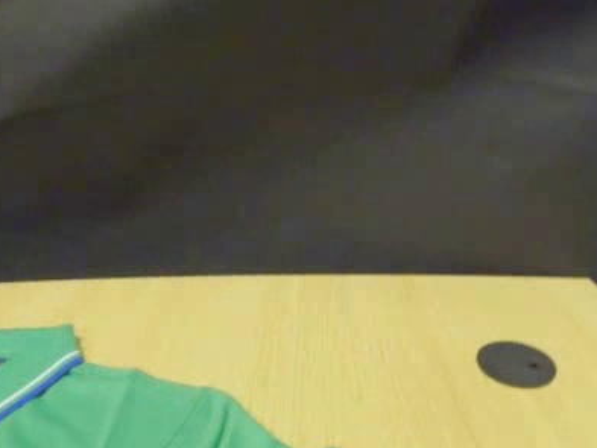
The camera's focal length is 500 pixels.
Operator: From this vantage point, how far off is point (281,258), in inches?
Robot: 17.6 in or so.
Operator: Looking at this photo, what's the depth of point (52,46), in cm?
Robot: 37.1 cm, roughly.
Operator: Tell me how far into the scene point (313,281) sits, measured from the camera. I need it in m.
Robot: The depth is 0.419 m.
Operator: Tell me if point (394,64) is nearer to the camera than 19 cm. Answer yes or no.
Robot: No
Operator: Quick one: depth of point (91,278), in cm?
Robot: Roughly 47.1 cm from the viewpoint.
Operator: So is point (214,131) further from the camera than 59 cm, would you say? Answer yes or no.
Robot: No
